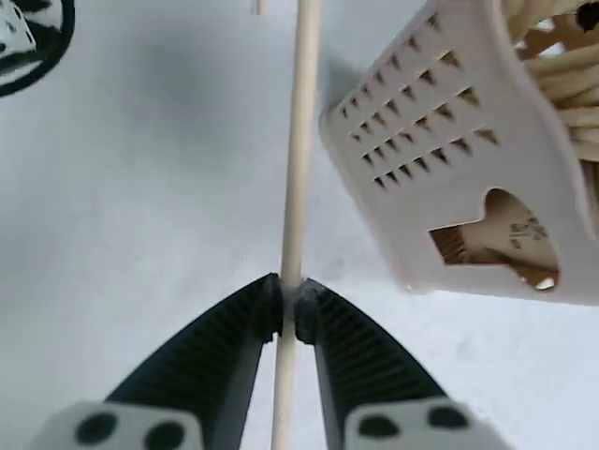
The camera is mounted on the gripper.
- Which would the camera see as farther away: the basket wall at (449, 141) or the spot at pixel (178, 216)?
- The spot at pixel (178, 216)
- Which one is closer up, the spot at pixel (138, 73) or the spot at pixel (543, 428)?
- The spot at pixel (138, 73)
- What distance is the spot at pixel (17, 78) from the camera at? No need to be exact.
- Approx. 9 inches
